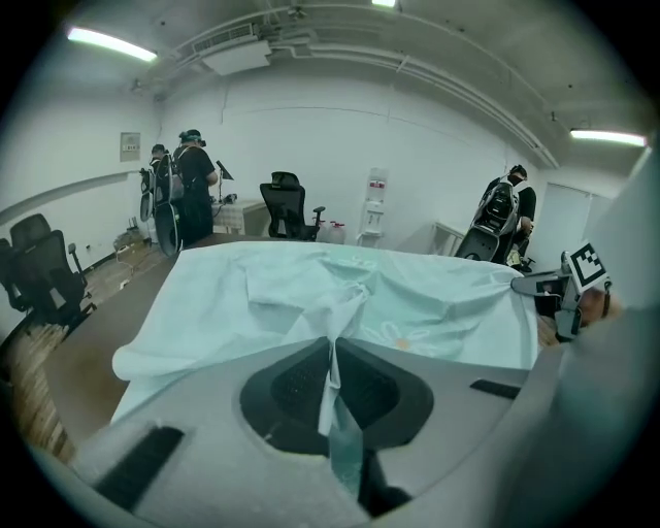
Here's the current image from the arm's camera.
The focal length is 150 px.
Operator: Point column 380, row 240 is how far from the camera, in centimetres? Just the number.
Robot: 242
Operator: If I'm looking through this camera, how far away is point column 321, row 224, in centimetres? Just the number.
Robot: 217
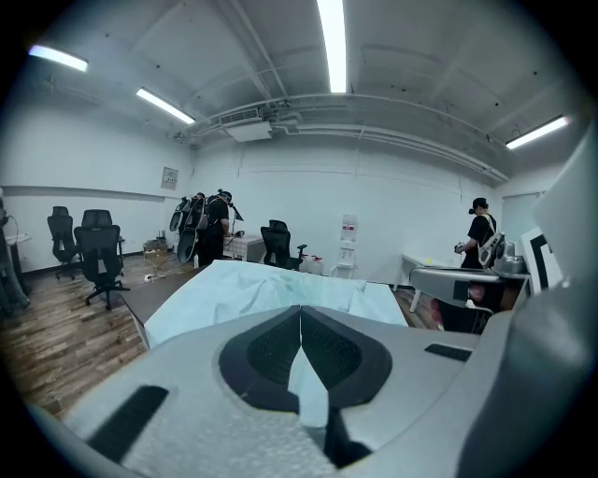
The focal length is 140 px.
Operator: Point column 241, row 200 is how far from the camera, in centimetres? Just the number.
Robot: 301
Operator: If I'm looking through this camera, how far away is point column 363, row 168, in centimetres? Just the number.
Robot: 240
